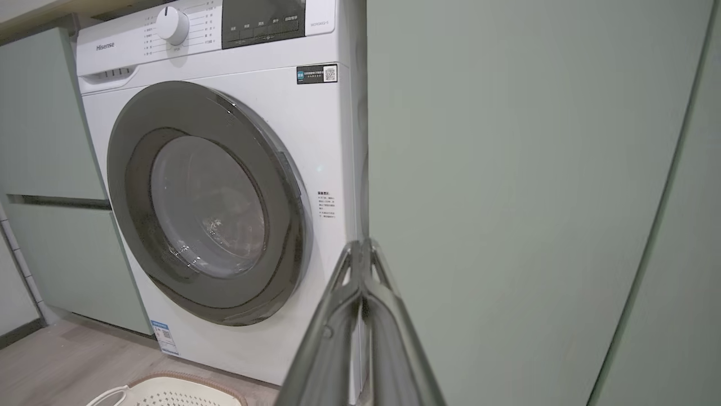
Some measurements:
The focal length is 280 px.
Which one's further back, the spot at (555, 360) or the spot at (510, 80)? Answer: The spot at (555, 360) sits farther back.
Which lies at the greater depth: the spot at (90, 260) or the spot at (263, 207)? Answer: The spot at (90, 260) is farther.
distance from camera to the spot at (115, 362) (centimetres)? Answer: The spot at (115, 362) sits about 79 cm away.
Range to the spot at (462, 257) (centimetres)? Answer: The camera is 45 cm from the spot at (462, 257).
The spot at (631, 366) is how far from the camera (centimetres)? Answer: I'd say 43 cm.
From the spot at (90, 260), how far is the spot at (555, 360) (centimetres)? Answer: Just about 114 cm.
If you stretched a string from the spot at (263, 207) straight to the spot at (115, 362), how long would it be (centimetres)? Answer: I get 80 cm.
